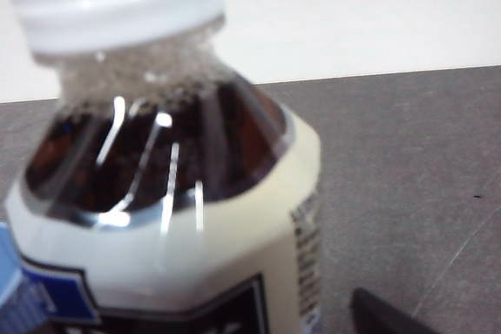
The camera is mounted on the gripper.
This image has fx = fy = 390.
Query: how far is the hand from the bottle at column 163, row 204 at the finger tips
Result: 69 millimetres
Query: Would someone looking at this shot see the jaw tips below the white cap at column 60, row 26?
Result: yes
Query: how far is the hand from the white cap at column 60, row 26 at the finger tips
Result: 92 millimetres
